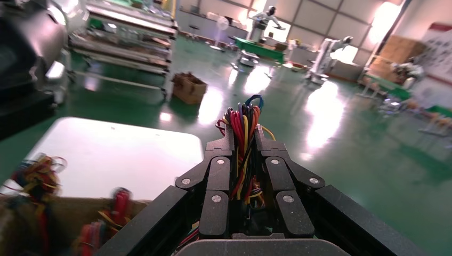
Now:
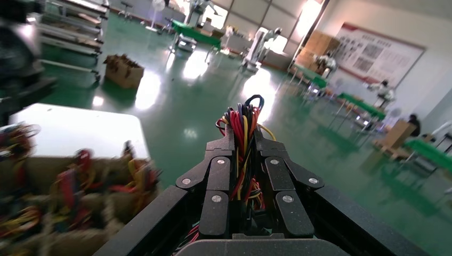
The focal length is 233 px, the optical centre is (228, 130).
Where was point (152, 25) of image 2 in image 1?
[216, 44]
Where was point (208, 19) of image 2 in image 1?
[270, 33]
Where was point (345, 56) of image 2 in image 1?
[435, 61]
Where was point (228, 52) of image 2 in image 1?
[291, 66]
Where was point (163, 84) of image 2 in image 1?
[225, 99]
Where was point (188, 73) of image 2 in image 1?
[250, 88]
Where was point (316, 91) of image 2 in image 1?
[396, 104]
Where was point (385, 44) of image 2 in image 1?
out of view
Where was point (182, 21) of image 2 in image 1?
[244, 37]
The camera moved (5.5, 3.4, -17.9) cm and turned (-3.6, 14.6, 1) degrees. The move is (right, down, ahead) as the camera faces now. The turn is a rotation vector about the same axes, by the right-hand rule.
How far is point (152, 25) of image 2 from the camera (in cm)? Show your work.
Match in image 1: (216, 44)
Lens distortion: small
With the camera's turn undone = (216, 44) rotated by (3.6, -14.6, -1) degrees = (151, 23)
Shift in y = 23 - 25 = -2 px, too small to triangulate
Estimated depth ~ 642.3 cm
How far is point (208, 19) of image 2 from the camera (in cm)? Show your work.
Match in image 1: (270, 33)
Lens distortion: small
With the camera's turn undone = (270, 33) rotated by (3.6, -14.6, -1) degrees = (209, 16)
Shift in y = 16 - 19 = -3 px, too small to triangulate
Estimated depth ~ 649.7 cm
